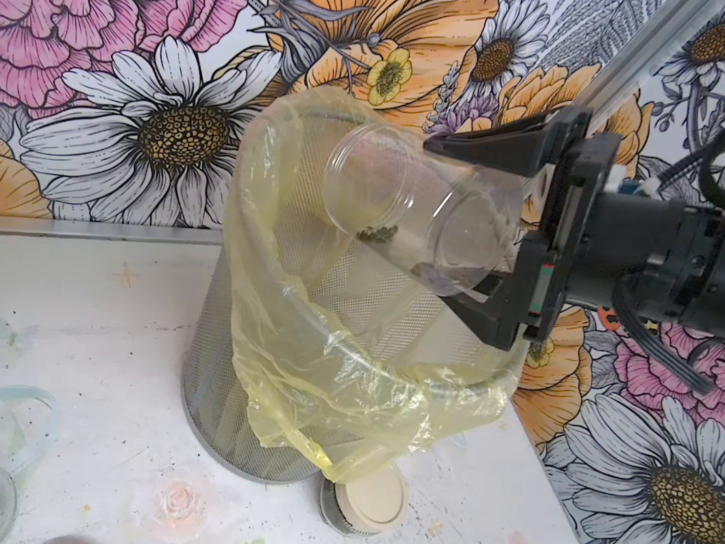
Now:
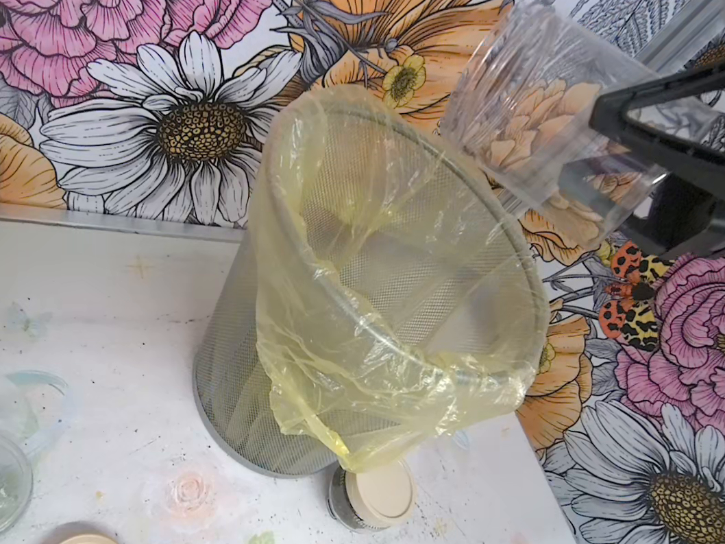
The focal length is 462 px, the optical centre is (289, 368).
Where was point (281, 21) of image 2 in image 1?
[258, 21]
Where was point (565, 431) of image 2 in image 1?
[565, 425]
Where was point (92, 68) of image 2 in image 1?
[67, 78]
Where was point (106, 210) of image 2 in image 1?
[92, 218]
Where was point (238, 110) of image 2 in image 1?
[219, 112]
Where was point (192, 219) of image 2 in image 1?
[181, 222]
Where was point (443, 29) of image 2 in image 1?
[427, 21]
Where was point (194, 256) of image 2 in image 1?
[183, 261]
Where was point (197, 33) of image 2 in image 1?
[172, 38]
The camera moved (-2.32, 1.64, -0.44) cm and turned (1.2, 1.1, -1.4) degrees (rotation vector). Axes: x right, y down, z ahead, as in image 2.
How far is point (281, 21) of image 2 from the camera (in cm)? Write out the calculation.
Same point in image 1: (258, 21)
Lens distortion: small, but non-square pixels can throw off triangulation
Depth ≈ 47.1 cm
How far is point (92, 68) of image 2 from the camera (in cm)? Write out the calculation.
Same point in image 1: (67, 78)
Lens distortion: small, but non-square pixels can throw off triangulation
Depth ≈ 45.4 cm
